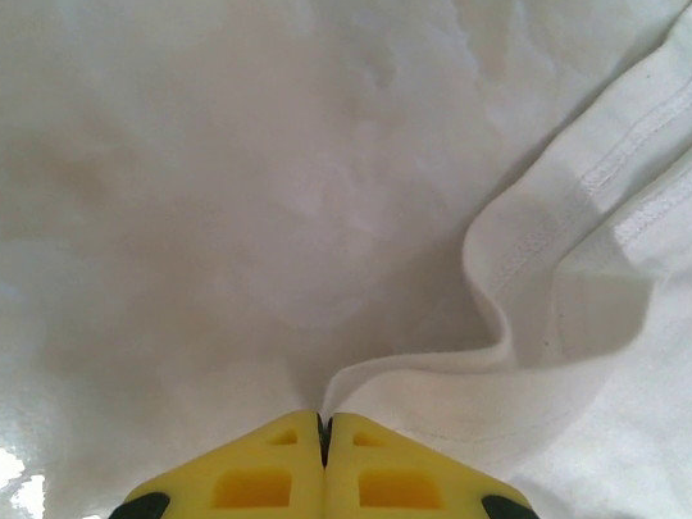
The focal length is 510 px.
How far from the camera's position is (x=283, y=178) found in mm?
108

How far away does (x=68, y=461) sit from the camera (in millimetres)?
98

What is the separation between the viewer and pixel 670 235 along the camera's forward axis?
0.142m

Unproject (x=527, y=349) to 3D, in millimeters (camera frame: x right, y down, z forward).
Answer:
(47, 23, 133)

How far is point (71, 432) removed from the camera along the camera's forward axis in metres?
0.097

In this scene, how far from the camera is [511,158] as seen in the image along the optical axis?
0.419ft

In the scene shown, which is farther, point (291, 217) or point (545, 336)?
point (545, 336)

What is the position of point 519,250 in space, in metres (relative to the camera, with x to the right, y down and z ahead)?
(0.043, -0.002, 0.129)

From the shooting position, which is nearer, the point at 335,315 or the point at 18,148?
the point at 18,148

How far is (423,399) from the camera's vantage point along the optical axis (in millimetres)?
120

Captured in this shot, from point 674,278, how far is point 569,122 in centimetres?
5.5

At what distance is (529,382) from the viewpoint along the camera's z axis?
130 mm

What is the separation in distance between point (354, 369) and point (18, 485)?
7.2 cm

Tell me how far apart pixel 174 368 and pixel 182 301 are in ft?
0.046

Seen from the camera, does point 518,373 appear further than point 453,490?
Yes

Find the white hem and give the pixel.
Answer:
(522, 265)

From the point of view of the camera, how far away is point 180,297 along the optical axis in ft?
0.337

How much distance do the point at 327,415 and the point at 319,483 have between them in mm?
46
